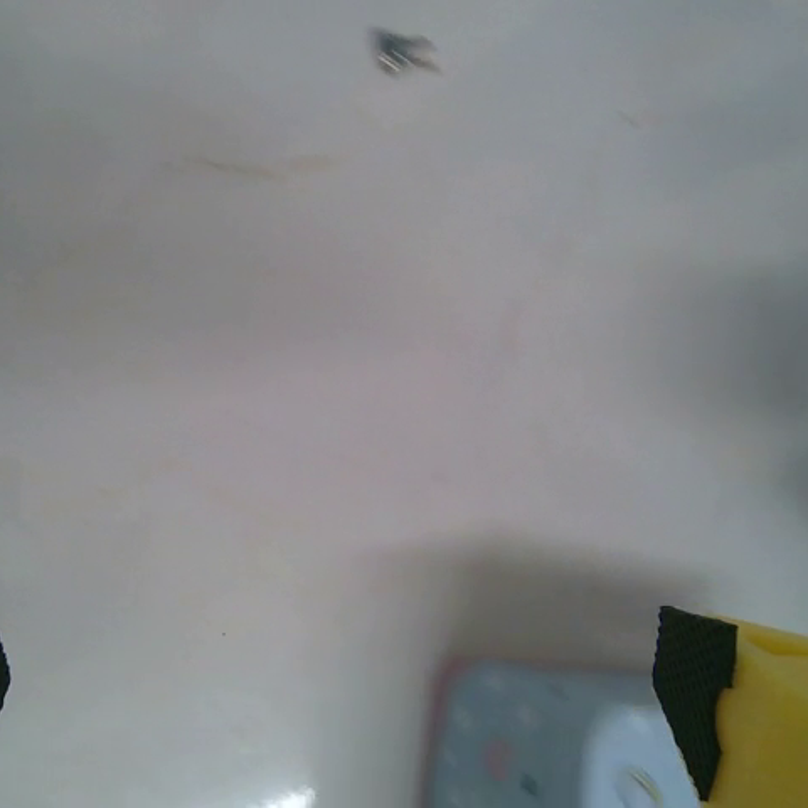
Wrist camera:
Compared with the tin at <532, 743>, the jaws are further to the left in the image.
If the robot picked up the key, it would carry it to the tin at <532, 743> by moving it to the right in the frame.
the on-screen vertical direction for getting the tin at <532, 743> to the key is up
